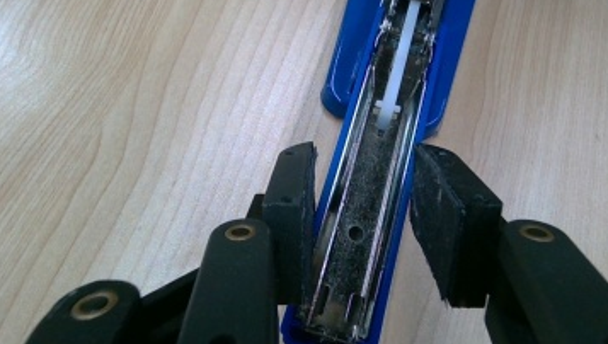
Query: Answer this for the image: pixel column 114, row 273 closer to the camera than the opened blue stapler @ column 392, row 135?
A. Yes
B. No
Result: B
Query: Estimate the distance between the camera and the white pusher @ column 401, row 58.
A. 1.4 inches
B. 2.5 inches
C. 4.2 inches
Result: C
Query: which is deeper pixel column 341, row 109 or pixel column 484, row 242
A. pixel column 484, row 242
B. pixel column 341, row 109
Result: B
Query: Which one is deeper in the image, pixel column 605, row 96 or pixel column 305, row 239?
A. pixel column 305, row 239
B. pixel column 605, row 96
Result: B
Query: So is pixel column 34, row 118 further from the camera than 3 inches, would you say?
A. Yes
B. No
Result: A
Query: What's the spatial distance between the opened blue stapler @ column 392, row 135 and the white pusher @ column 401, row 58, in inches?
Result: 1.0 inches.
